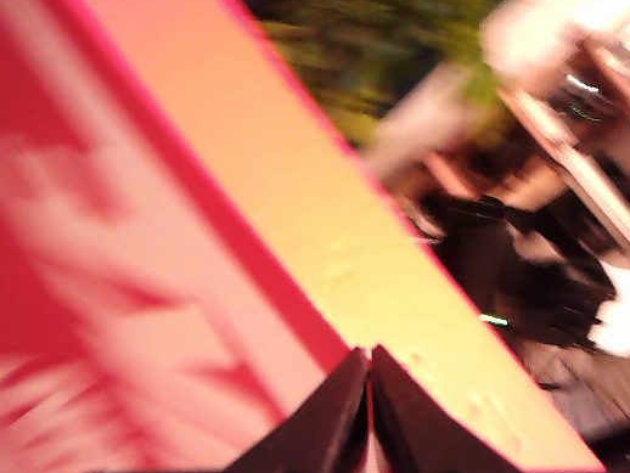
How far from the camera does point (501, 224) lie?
395 mm

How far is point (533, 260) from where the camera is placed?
15.97 inches

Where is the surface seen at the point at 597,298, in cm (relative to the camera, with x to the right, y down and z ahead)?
(21.4, 4.7, 40.4)

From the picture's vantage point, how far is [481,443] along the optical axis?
8.4 centimetres

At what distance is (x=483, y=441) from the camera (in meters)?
0.084

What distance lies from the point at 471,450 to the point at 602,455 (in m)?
0.546

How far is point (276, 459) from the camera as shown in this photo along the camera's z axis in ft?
0.273

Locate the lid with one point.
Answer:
(111, 249)

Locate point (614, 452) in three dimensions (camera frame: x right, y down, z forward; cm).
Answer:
(29.4, 21.3, 52.0)

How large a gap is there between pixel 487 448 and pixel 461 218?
0.335 metres

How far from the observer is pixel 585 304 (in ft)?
1.335

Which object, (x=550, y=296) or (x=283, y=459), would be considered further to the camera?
(x=550, y=296)

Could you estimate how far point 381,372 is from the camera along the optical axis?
0.372 ft

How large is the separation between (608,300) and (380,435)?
0.363 meters

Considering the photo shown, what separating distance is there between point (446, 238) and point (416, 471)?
358 mm

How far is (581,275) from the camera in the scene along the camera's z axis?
0.409 metres
